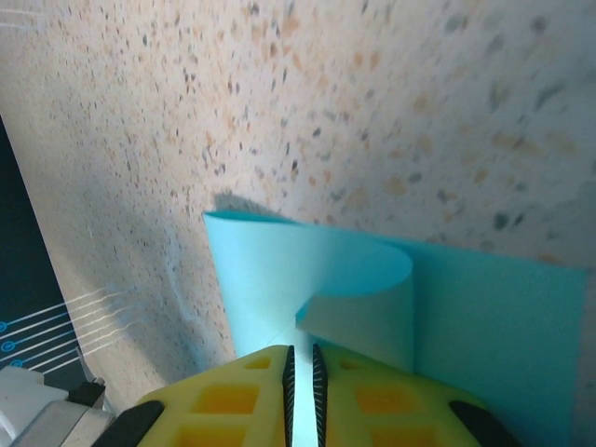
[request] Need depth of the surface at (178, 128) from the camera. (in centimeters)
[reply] Depth: 11.8 cm.
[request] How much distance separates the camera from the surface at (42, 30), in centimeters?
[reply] Depth: 20.6 cm.
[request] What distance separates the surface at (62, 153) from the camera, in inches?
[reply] Approximately 10.3 in.
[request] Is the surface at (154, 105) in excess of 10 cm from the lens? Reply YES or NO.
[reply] YES.
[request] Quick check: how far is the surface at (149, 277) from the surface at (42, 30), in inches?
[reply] About 6.1 in, straight-line.
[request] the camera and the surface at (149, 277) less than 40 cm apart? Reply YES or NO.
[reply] YES.
